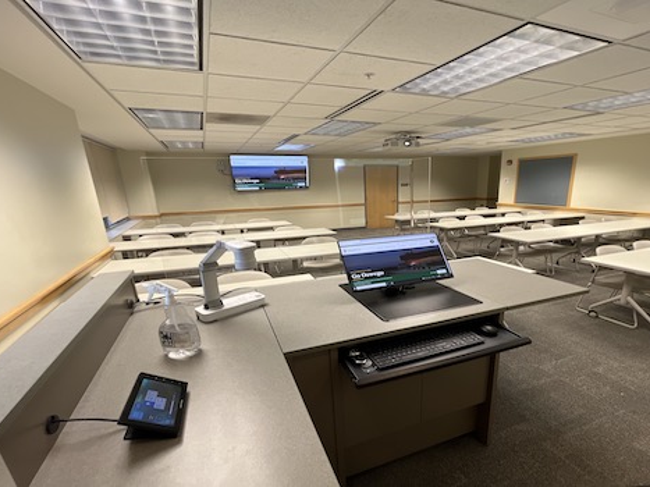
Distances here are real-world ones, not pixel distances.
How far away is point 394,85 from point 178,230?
178 inches

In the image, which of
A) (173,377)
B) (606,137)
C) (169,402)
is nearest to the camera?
(169,402)

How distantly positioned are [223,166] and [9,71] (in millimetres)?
5539

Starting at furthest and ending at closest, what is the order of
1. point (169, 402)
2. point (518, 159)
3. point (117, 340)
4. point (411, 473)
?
point (518, 159), point (411, 473), point (117, 340), point (169, 402)

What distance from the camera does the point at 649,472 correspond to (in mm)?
1395

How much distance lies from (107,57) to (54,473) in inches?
87.4

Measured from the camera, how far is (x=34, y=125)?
2633 mm

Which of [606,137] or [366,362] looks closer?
[366,362]

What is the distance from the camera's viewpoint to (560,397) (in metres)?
1.96

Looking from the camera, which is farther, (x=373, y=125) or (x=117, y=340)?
(x=373, y=125)

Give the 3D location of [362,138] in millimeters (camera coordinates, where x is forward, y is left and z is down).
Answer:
(5382, -715, -1845)

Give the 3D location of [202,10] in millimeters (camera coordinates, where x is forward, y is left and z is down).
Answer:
(1488, 532, -1054)

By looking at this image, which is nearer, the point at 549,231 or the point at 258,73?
the point at 258,73

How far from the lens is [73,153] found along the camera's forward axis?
332cm

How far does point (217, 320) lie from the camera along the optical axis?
1.45m

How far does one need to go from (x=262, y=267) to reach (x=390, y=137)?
3078 millimetres

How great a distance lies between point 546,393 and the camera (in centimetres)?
201

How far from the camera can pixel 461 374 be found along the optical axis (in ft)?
5.32

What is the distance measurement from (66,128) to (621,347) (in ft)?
17.8

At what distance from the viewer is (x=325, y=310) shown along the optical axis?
1498 millimetres

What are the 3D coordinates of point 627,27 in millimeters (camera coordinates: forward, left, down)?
(1408, -1580, -1131)

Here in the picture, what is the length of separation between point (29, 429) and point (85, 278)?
279 centimetres

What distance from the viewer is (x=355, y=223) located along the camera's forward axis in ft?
30.4
